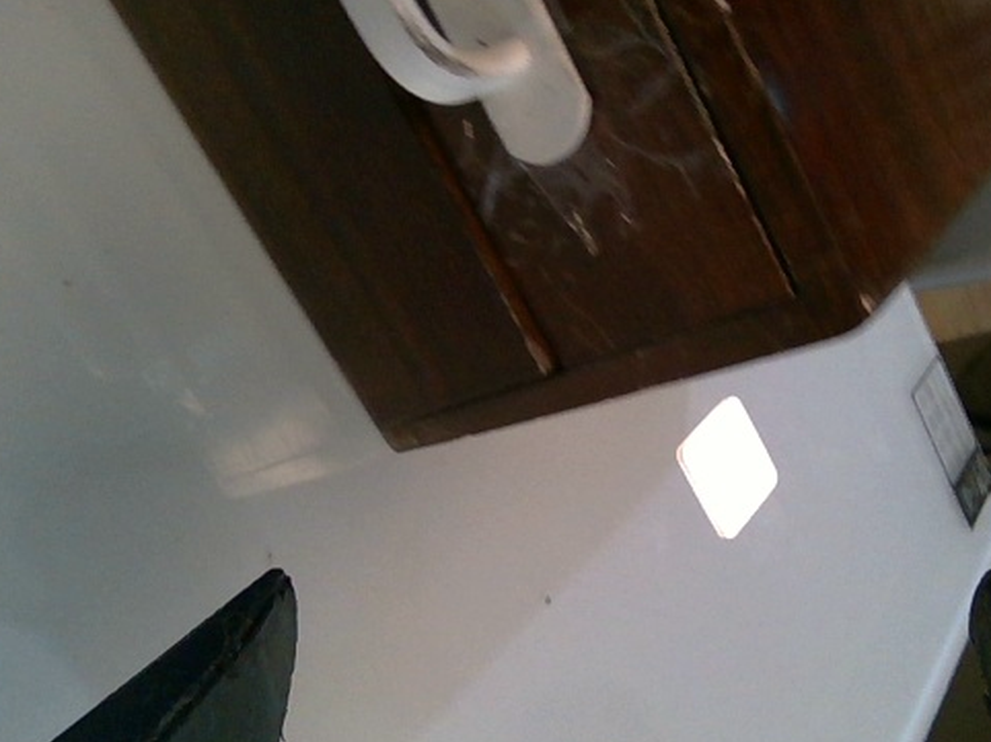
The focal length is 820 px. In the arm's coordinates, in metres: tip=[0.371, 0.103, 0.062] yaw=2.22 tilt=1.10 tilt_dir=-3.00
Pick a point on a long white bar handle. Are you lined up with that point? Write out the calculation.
Long white bar handle: pixel (504, 56)
Where the gripper would land if it went straight down: (76, 664)
Error right in the picture: about 0.010 m
Error up in the picture: about 0.121 m
Picture right, in the arm's axes = (cos(yaw), sin(yaw)) = (cos(2.22), sin(2.22)) = (-0.605, 0.797)
Picture up, in the arm's axes = (-sin(yaw), cos(yaw)) = (-0.797, -0.605)
Move = error right * picture right + error up * picture up = 0.010 * (-0.605, 0.797) + 0.121 * (-0.797, -0.605) = (-0.102, -0.065) m
Goal = tip + move = (0.371, 0.103) + (-0.102, -0.065) = (0.269, 0.038) m
Length of the move = sqrt((-0.102)^2 + (-0.065)^2) = 0.121 m
Lined up (within 0.02 m)? 0.121 >= 0.02, so no
